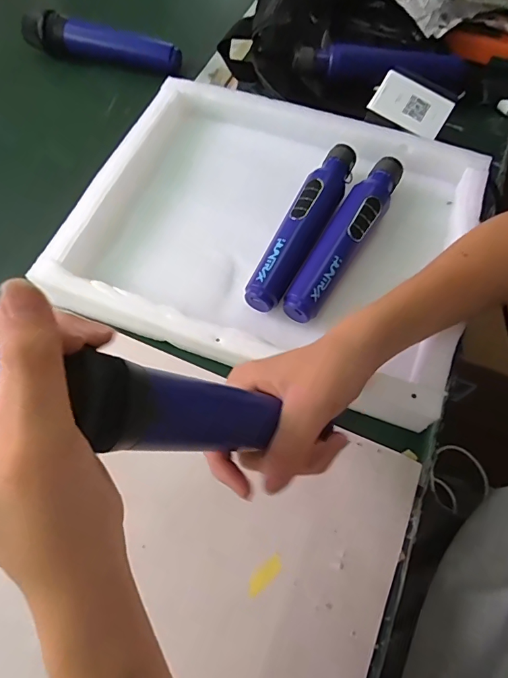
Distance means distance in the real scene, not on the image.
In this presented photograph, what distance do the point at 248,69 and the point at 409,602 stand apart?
60.5cm

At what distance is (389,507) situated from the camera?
1.108ft

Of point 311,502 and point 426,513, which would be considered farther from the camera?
point 426,513

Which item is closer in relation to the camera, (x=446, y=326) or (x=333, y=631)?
(x=333, y=631)

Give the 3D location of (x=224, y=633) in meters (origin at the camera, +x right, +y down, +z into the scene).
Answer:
(-0.021, 0.202, 0.299)

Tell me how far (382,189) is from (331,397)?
9.68 inches

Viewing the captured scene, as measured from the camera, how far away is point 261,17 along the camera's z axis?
50.7cm

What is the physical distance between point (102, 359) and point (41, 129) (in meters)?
0.460

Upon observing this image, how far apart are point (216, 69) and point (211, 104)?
0.138 m

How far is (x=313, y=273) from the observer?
36.9 centimetres

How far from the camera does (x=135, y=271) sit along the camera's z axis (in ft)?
1.283

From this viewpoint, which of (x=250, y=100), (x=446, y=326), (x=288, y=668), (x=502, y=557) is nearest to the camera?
(x=288, y=668)

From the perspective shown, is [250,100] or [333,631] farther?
[250,100]

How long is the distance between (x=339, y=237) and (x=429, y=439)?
0.188 meters

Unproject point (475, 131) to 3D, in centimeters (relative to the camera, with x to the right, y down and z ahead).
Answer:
(26.6, -25.0, 52.4)

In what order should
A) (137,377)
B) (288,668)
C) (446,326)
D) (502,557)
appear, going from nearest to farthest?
(137,377)
(288,668)
(446,326)
(502,557)

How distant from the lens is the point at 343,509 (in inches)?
13.24

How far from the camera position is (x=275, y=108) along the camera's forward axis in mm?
463

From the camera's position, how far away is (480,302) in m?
0.341

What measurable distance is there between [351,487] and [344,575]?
0.203ft

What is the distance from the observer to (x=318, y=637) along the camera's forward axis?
0.301 meters

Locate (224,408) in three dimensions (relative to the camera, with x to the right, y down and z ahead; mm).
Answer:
(-16, 37, 232)

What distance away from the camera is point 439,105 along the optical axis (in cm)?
46.8
